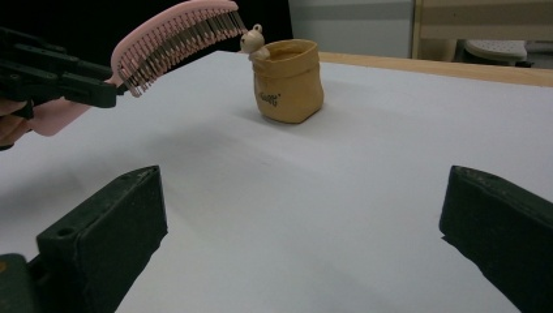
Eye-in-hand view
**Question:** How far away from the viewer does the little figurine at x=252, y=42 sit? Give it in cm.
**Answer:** Maybe 30.5 centimetres.

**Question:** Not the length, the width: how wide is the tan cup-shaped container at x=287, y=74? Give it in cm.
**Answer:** Approximately 7.4 centimetres.

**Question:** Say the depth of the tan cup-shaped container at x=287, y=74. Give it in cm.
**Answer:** About 29.6 centimetres.

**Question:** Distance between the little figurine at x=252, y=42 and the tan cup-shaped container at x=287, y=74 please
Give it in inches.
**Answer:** Best guess: 2.1 inches.

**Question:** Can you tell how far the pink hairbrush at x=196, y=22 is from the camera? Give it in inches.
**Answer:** 8.9 inches from the camera.

